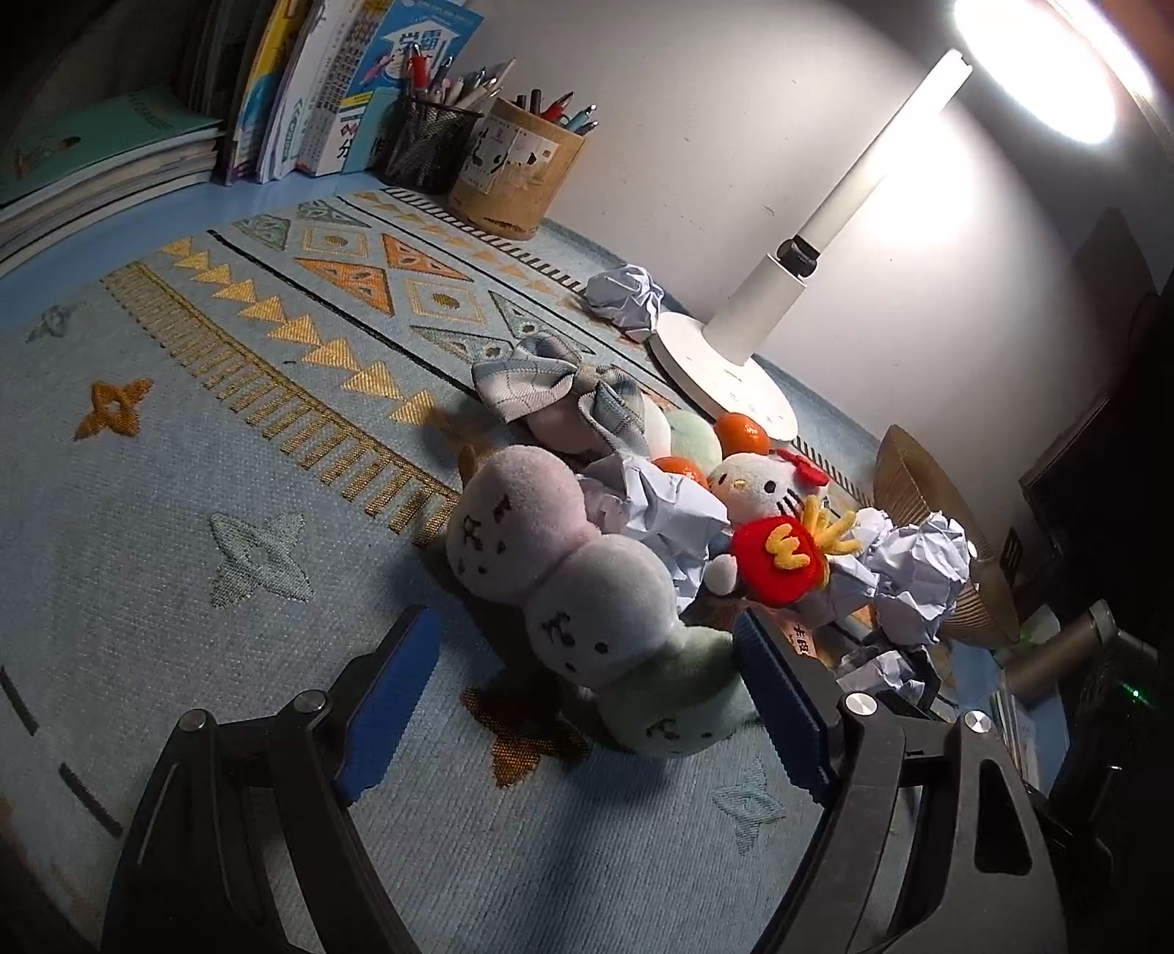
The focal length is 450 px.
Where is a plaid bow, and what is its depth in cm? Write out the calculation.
Position in the image: (544, 369)
Edge pixels: (474, 363), (643, 407)
Span in the image = sqrt((643 - 474)^2 + (407 - 363)^2) = 175 px
Physical span ≈ 7.5 cm
Depth = focal length * physical span / span in the image = 450 * 7.5 / 175 = 19.3 cm
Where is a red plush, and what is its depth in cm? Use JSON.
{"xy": [768, 584], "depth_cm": 16.1}
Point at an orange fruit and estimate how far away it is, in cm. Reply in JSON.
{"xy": [739, 435], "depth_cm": 27.2}
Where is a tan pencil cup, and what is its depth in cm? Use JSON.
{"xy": [519, 160], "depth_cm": 30.6}
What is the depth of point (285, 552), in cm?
12.1
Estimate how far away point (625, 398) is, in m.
0.193
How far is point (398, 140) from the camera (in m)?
0.327
